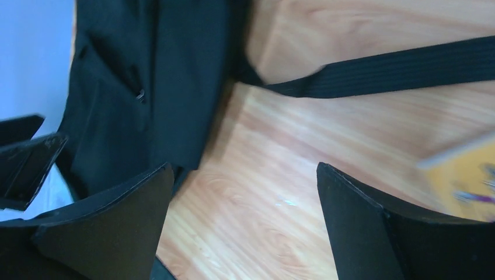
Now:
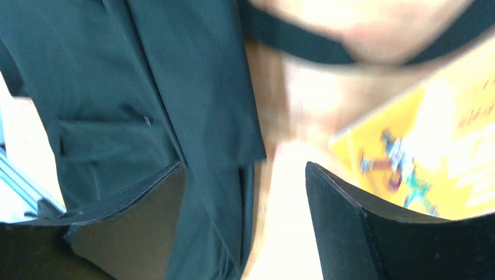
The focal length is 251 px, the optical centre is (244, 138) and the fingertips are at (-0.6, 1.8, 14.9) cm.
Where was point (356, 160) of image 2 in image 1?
[453, 190]
